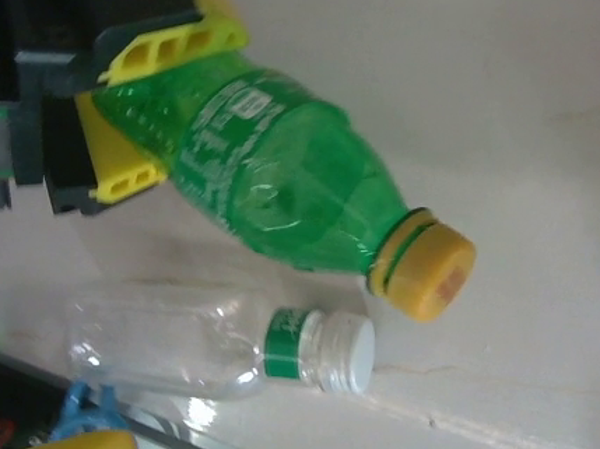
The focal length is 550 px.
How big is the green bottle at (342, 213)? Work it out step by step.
True size ≈ 12.8 cm
Edge pixels: (158, 75), (453, 297)
Apparent size = √((453 − 158)² + (297 − 75)²) = 369 px
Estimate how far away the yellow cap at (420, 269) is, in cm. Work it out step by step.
True size ≈ 3.1 cm
Edge pixels: (396, 306), (449, 226)
Apparent size = √((449 − 396)² + (306 − 226)²) = 96 px
Depth = focal length × true size ÷ apparent size = 550 × 3.1 ÷ 96 = 17.8 cm
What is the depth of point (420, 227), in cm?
17.4
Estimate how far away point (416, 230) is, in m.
0.17
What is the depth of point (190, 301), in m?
0.28
